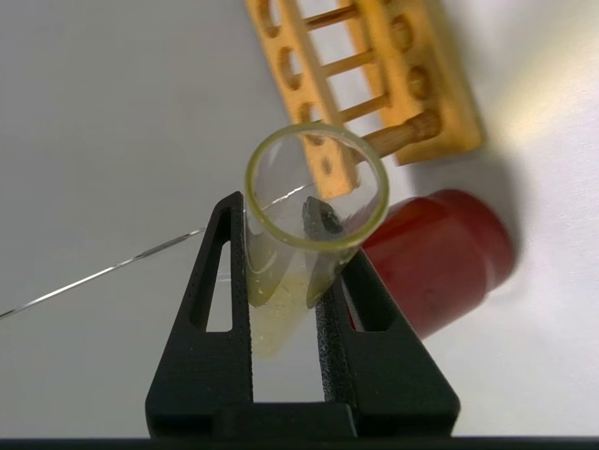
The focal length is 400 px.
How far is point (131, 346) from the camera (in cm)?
40.0
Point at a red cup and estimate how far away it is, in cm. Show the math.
Pixel: (438, 249)
Endpoints: (408, 200), (476, 306)
Size in pixels = √((476 - 408)² + (306 - 200)²) = 126 px
True size ≈ 7.1 cm
Depth = focal length · true size / size in pixels = 400 · 7.1 / 126 = 22.5 cm
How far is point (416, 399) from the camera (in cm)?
6.7
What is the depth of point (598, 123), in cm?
16.9
